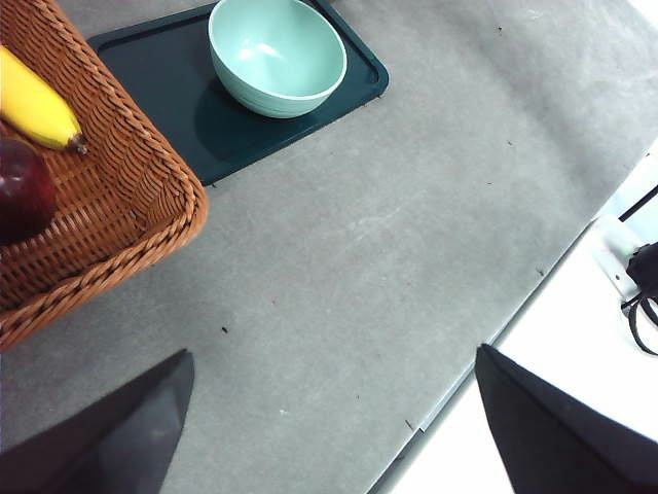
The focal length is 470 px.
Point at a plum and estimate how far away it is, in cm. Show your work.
Position in the image: (23, 191)
Endpoints: (28, 146), (28, 239)
Apparent span = 239 - 146 = 93 px
Actual span ~ 5.8 cm
Depth = focal length * actual span / apparent span = 470 * 5.8 / 93 = 29.3 cm
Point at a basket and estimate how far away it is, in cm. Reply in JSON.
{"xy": [114, 206], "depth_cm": 34.4}
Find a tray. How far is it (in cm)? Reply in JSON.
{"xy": [176, 83], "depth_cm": 41.6}
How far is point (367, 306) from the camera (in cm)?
39.2
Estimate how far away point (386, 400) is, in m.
0.365
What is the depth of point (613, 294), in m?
0.496
